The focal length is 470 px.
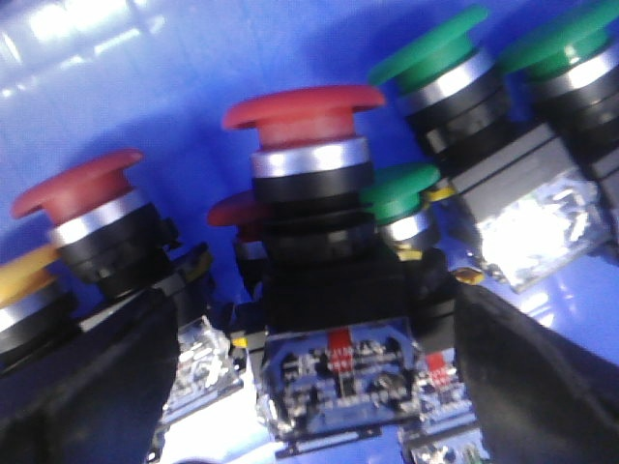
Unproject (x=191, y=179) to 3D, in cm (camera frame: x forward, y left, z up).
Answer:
(15.8, 3.9, 1.0)

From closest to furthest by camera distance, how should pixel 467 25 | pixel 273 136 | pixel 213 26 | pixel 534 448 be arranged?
pixel 534 448 → pixel 273 136 → pixel 467 25 → pixel 213 26

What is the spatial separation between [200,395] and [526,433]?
8.9 centimetres

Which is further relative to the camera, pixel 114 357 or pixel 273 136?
pixel 273 136

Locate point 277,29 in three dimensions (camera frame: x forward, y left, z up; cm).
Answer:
(15.5, 1.1, 5.9)

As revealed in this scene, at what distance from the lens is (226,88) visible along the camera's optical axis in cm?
15.6

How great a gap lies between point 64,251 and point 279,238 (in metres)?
0.07

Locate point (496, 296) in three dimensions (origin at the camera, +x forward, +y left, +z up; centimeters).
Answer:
(10.1, -3.9, -1.8)

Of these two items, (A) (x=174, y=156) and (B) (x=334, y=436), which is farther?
(A) (x=174, y=156)

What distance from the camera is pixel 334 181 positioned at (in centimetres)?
10.2

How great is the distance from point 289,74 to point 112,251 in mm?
78

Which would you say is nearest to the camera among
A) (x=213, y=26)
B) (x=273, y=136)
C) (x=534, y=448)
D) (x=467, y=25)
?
(x=534, y=448)

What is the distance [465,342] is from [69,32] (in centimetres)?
14.7

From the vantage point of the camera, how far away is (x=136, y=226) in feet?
0.44

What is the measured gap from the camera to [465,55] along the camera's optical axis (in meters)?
0.13

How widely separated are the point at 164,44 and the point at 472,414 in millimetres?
148

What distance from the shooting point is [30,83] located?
0.15 metres

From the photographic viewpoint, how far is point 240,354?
138 mm

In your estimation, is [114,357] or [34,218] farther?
[34,218]

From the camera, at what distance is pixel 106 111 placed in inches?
6.03

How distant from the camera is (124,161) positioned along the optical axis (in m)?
0.13

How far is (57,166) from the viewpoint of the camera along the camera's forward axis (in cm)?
15.4

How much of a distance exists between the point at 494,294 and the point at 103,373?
0.252ft
